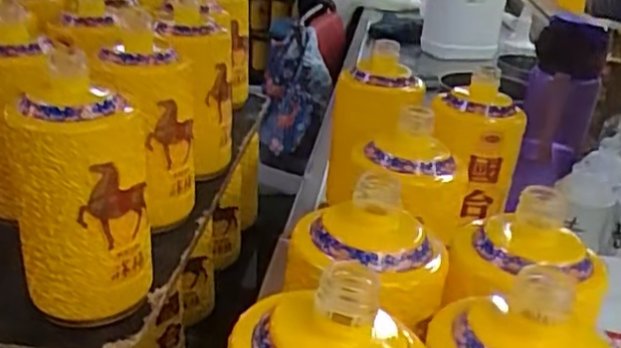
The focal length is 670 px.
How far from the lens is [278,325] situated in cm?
27.1

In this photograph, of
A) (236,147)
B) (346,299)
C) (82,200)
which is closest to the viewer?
(346,299)

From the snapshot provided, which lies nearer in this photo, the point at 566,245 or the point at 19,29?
the point at 566,245

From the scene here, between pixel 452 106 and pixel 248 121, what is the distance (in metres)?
0.313

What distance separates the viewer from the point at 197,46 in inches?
23.88

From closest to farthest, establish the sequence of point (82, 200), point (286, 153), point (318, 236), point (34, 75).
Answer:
point (318, 236) < point (82, 200) < point (34, 75) < point (286, 153)

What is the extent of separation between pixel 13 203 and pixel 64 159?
185 mm

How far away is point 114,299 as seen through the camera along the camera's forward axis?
0.461 metres

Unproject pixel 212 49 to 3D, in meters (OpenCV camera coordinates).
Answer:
(-0.092, -0.117, 0.625)

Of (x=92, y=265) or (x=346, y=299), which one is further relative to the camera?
(x=92, y=265)

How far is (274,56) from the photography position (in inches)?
48.60

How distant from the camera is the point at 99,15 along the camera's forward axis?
66.2 cm

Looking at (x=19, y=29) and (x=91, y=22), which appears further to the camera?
(x=91, y=22)

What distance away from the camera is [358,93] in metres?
0.650

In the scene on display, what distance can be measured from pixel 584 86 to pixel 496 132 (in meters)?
0.154

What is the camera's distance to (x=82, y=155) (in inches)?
16.33

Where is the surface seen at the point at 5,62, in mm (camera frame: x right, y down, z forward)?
(-243, -89, 530)

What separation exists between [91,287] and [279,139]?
78.6 centimetres

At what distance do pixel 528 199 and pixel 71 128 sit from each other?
0.275 m

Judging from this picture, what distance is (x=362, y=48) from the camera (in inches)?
54.45

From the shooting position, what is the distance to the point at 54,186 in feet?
1.381

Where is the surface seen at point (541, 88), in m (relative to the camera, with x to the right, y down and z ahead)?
(0.231, -0.085, 0.664)
